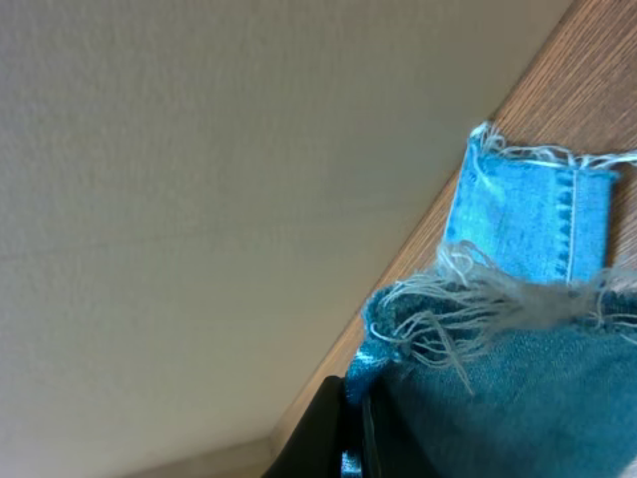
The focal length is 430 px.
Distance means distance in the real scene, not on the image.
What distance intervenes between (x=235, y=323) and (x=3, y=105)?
0.28 m

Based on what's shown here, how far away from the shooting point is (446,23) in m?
0.21

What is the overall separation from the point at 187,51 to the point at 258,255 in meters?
0.17

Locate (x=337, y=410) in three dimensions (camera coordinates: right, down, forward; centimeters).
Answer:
(0.3, 3.0, 7.5)

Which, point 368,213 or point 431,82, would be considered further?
point 368,213

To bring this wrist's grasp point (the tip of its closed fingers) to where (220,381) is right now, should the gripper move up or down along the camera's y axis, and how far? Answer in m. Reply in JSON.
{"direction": "down", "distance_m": 0.142}

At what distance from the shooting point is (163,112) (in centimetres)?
19.3

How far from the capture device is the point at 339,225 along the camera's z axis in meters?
0.33

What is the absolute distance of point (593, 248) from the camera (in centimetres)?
23.3

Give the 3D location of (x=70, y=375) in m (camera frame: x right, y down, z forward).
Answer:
(-0.205, 0.113, 0.373)

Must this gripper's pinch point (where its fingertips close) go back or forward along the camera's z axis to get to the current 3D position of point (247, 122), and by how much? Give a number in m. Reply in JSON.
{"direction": "forward", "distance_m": 0.120}

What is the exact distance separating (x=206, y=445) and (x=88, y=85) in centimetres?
79.8

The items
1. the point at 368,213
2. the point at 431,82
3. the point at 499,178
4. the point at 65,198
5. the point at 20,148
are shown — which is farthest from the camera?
the point at 368,213

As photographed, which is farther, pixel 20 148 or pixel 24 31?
pixel 20 148

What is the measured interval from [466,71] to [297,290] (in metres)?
0.24

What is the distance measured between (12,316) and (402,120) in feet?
0.88

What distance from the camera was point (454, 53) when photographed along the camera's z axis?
22.6cm

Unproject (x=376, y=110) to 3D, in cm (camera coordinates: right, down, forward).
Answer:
(3.3, -7.2, 24.0)

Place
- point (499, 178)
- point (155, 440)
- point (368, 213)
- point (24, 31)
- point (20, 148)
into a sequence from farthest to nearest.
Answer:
1. point (155, 440)
2. point (368, 213)
3. point (499, 178)
4. point (20, 148)
5. point (24, 31)

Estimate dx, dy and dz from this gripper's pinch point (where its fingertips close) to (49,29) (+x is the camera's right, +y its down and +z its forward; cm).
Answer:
(-9.7, -10.4, 5.5)

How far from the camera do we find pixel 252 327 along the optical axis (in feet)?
1.43

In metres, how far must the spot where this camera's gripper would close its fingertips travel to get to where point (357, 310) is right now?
0.43

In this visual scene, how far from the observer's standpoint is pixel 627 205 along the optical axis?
0.721 ft

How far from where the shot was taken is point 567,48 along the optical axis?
0.792 feet

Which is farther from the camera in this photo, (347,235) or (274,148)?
(347,235)

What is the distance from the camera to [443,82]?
24.2 cm

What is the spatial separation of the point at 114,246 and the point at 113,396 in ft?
0.86
